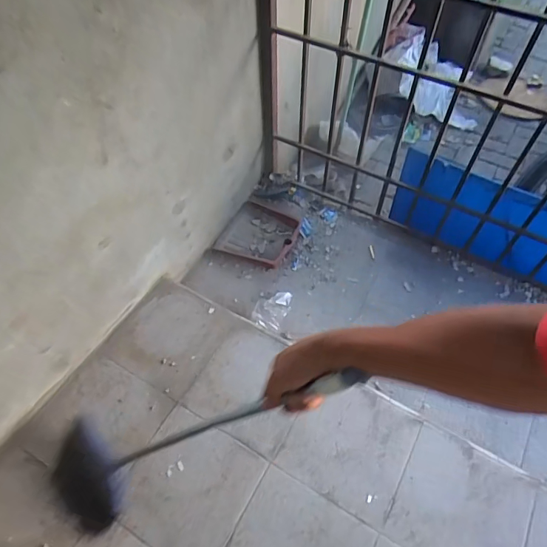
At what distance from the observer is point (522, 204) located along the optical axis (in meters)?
1.291

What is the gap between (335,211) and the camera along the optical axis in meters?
1.700

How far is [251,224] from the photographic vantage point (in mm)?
1649

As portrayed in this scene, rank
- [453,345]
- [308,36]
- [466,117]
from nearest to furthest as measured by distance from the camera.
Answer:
[453,345]
[308,36]
[466,117]

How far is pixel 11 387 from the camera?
1017mm

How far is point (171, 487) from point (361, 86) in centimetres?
202.7

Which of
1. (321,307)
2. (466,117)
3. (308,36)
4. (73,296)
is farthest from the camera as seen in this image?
(466,117)

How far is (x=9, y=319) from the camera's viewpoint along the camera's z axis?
923 mm

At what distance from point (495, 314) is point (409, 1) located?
2388mm

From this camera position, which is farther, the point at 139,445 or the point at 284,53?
the point at 284,53

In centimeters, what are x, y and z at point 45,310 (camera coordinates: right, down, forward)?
(-53.7, 8.6, 99.6)

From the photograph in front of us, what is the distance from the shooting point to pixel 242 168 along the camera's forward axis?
153.0 centimetres

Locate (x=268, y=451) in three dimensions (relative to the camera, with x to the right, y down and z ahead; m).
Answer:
(-0.012, 0.460, 1.096)

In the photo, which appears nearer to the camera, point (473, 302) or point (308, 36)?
point (308, 36)

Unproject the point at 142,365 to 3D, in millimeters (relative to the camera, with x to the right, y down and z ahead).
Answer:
(-378, 265, 1219)

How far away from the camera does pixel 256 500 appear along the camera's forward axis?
1.035 metres

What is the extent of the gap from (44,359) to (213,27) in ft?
3.090

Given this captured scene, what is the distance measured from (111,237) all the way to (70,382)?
43.3cm

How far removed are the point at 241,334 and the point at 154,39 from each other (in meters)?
0.790

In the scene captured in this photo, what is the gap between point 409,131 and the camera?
2.297 m

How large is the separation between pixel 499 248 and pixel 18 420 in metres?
1.535

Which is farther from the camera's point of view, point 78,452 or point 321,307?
point 321,307

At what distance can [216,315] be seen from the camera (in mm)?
1307
